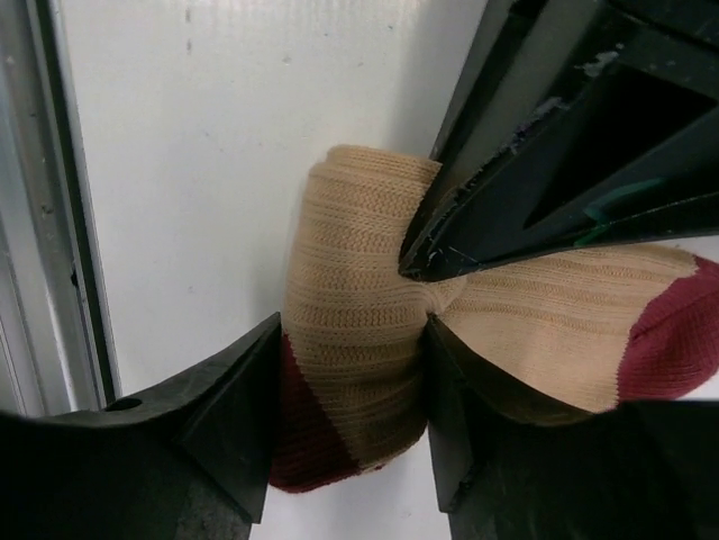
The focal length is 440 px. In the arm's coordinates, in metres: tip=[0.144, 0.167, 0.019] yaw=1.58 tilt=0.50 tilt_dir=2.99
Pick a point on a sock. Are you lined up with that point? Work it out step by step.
Sock: pixel (351, 252)
Spot straight below the gripper: (352, 322)
Offset right in the image ≈ -0.001 m
Offset up in the image ≈ 0.032 m
Image right, in the arm's axes = (cos(yaw), sin(yaw)) = (cos(1.58), sin(1.58)) = (-0.009, 1.000)
Image up, in the arm's axes = (-sin(yaw), cos(yaw)) = (-1.000, -0.009)
Move = offset right · image right + offset up · image up = -0.001 · (-0.009, 1.000) + 0.032 · (-1.000, -0.009) = (-0.032, -0.001) m
New position = tip + move = (0.144, 0.167) + (-0.032, -0.001) = (0.112, 0.166) m
Distance to move = √((-0.032)² + (-0.001)²) = 0.032 m
Lined up (within 0.02 m)? 0.032 ≥ 0.02, so no
